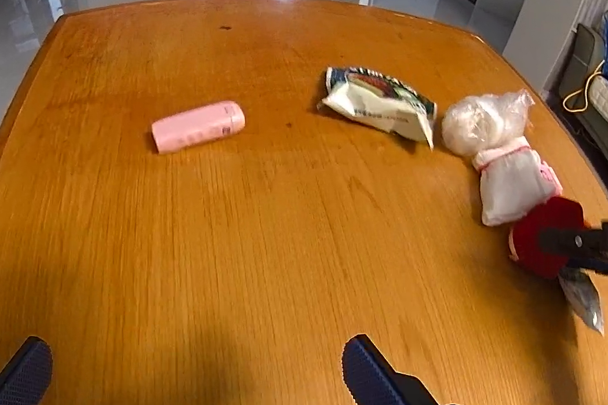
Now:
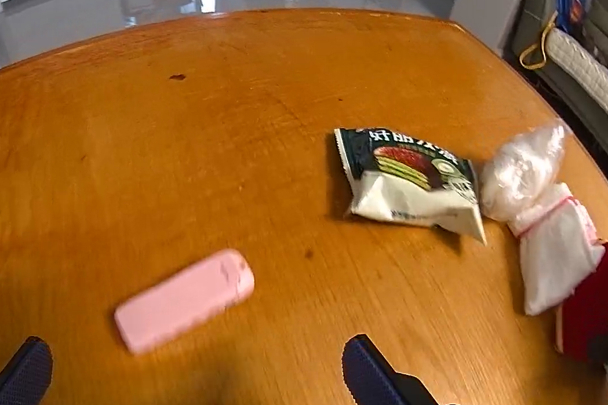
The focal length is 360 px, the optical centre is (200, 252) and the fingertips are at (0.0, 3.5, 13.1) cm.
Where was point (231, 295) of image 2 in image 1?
[227, 122]
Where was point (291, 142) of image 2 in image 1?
[295, 71]
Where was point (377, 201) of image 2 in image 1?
[343, 99]
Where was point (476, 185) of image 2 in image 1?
[434, 116]
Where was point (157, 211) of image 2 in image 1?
[192, 90]
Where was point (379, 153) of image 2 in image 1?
[351, 75]
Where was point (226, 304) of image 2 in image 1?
[223, 128]
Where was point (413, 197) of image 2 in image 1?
[369, 100]
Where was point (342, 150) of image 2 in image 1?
[328, 76]
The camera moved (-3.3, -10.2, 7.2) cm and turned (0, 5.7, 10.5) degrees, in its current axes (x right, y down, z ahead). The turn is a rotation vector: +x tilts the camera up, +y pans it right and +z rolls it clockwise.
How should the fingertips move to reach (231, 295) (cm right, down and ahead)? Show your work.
Match in image 1: (227, 122)
Lens distortion: small
Corrected for the turn = (227, 122) rotated by (0, -5.7, -10.5) degrees = (167, 122)
Shift in y = 122 - 295 = -173 px
Pixels from centre = 122 - 252 = -130 px
Depth = (focal length · move down - pixels from centre · move ahead) / shift = (360 · (-10.2) - (-130) · 7.2) / (-173) = (-3672 - (-936)) / (-173) = -2736 / (-173) = 15.8 cm
Right of the camera = (x - centre x) · depth / focal length = (231 - 200) · 15.8 / 360 = 1.4 cm
Down from the camera = (y - centre y) · depth / focal length = (295 - 252) · 15.8 / 360 = 1.9 cm
Offset = (right, down, depth) - fingertips = (1.4, 1.9, 15.8) - (0.0, 3.5, 13.1) = (1.4, -1.6, 2.7) cm
Between the fingers? no
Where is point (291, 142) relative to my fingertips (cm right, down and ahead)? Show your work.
Match in image 1: (295, 71)
Lens distortion: too large to triangulate
Depth by eye ≈ 22.0 cm
Right of the camera ≈ 5.9 cm
Down from the camera ≈ -7.1 cm
Offset = (right, down, depth) - fingertips = (5.9, -7.1, 22.0) - (0.0, 3.5, 13.1) = (5.9, -10.6, 8.9) cm
Between the fingers? no
